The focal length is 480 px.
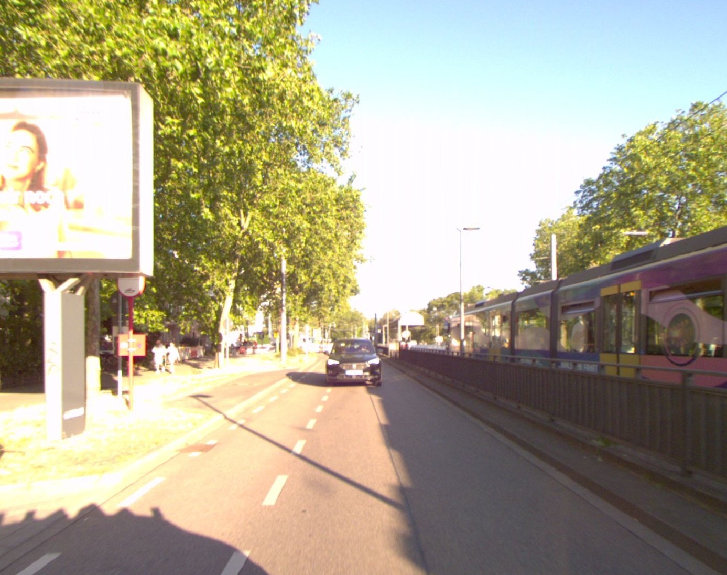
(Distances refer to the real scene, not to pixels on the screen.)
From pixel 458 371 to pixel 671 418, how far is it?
891 cm

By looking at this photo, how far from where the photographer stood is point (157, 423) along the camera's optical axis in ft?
29.4

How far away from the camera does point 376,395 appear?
539 inches

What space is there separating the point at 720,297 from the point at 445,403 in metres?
6.21

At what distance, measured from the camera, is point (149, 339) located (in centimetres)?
2845

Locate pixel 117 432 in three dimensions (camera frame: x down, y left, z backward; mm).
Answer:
(2560, 4343, -8072)

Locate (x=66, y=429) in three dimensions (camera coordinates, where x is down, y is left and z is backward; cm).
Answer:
(214, 448, -688)

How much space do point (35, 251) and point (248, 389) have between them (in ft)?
32.2

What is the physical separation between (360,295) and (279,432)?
147 ft

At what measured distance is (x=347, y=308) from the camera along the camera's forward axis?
68.5m

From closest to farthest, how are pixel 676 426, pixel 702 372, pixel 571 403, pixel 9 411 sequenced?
1. pixel 676 426
2. pixel 571 403
3. pixel 702 372
4. pixel 9 411

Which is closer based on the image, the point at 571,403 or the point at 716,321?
the point at 571,403

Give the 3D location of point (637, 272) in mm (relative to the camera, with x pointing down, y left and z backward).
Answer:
(-259, -5477, -9784)

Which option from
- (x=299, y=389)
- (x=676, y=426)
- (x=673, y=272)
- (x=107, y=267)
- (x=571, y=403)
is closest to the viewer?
(x=676, y=426)

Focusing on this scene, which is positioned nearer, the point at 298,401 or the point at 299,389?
the point at 298,401

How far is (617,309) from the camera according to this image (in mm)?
10133

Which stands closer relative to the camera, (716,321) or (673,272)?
(716,321)

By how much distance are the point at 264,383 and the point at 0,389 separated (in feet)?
27.9

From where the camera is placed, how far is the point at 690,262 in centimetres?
807

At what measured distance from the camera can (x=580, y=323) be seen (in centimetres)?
1180

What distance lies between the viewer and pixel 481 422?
853cm

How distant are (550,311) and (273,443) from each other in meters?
9.22

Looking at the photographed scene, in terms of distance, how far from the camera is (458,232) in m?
13.8
